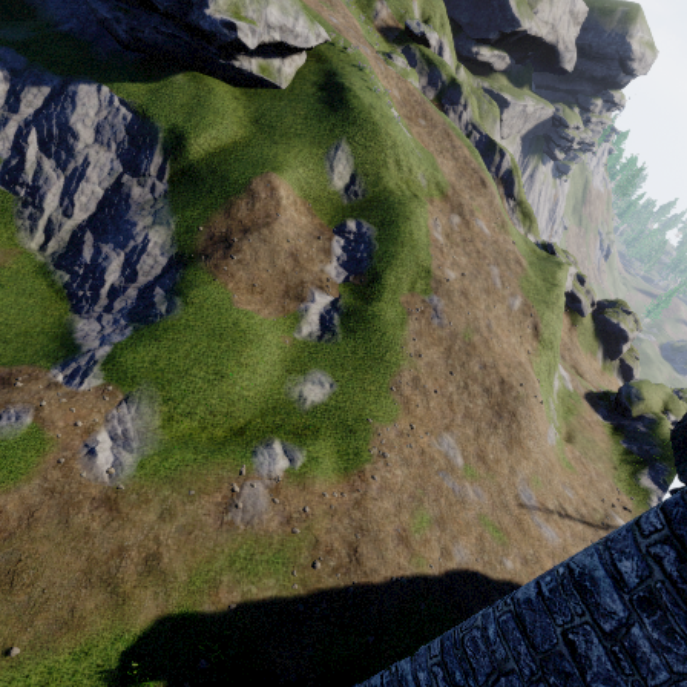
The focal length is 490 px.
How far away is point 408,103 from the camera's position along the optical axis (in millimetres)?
46164

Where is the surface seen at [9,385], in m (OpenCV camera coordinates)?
(-14.55, 1.89, 20.99)

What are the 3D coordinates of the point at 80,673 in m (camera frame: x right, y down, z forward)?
(-7.76, 9.76, 13.67)

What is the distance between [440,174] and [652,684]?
40096 mm

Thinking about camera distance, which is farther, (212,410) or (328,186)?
(328,186)

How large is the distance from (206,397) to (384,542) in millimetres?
10491

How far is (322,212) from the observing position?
3512 centimetres

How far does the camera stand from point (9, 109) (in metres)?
31.9

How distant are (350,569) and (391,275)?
19.3 m

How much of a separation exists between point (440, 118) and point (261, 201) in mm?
23830

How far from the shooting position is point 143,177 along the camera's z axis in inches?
1277

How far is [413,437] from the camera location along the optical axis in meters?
25.6

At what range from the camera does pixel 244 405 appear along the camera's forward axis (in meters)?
23.9

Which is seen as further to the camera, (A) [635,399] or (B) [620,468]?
(A) [635,399]

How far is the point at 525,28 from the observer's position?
66674 mm

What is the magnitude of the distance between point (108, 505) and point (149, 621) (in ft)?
14.9

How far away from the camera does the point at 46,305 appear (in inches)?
1060

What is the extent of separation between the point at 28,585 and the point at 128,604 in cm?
312

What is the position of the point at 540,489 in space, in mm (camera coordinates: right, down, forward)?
(11138, 8360, 27514)

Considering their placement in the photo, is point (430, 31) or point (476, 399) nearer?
point (476, 399)

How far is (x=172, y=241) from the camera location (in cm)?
3030

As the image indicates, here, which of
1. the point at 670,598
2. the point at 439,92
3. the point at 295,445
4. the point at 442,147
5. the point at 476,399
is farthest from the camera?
the point at 439,92

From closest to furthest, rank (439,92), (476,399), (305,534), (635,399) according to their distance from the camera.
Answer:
(305,534)
(476,399)
(635,399)
(439,92)
